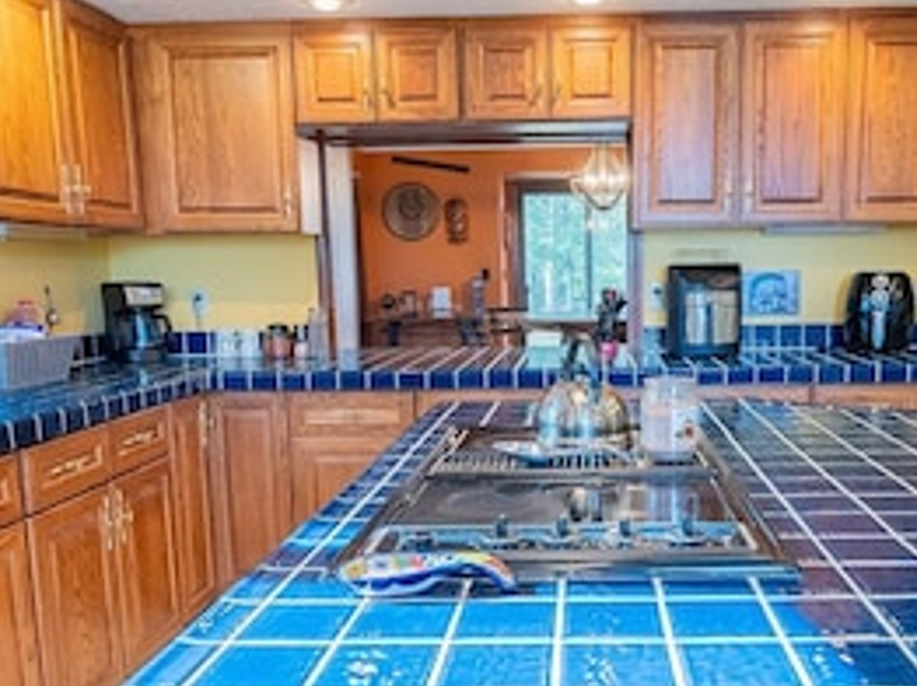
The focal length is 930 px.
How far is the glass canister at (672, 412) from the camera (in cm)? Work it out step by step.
Edges: (668, 374), (668, 461)
Real size ≈ 15.4 cm
Size in the image = 461 - 374 = 87 px
Distance from the camera = focal length · real size / size in the image = 930 · 15.4 / 87 = 164.6 cm
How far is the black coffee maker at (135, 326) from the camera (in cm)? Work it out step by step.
Edges: (135, 281), (135, 363)
Real size ≈ 32.2 cm
Size in the image = 363 - 281 = 82 px
Distance from the camera = focal length · real size / size in the image = 930 · 32.2 / 82 = 365.2 cm
